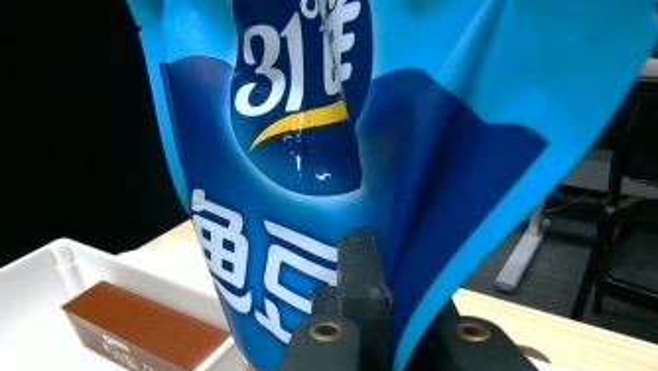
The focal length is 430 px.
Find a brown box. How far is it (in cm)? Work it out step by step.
Location: (140, 332)
Endpoints: (125, 368), (153, 303)
Span in the image = sqrt((153 - 125)^2 + (368 - 303)^2) = 71 px
Actual span: about 6.7 cm
Depth = focal length * actual span / span in the image = 430 * 6.7 / 71 = 40.6 cm
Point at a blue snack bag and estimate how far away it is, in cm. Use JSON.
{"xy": [389, 115], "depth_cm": 8.4}
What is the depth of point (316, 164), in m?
0.111
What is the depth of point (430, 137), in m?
0.072
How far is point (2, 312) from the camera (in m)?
0.439
